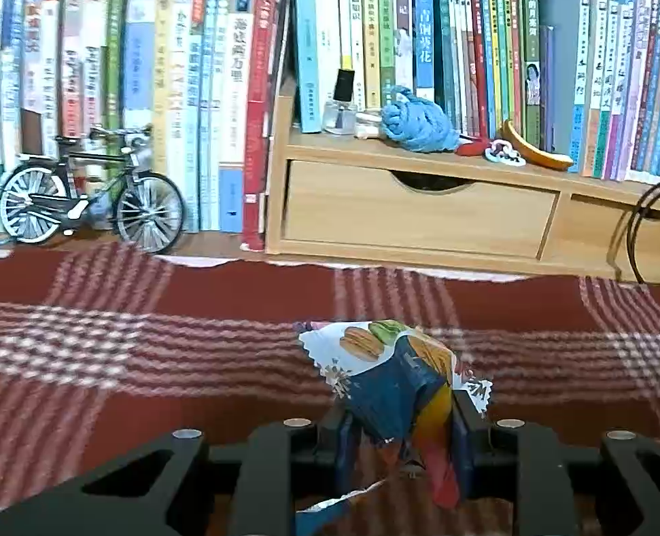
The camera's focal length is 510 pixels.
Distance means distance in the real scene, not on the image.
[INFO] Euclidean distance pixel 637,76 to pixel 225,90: 36.5 cm
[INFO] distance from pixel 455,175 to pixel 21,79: 38.3 cm
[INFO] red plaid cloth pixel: 71,340
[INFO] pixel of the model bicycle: 90,194
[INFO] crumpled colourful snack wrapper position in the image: 394,383
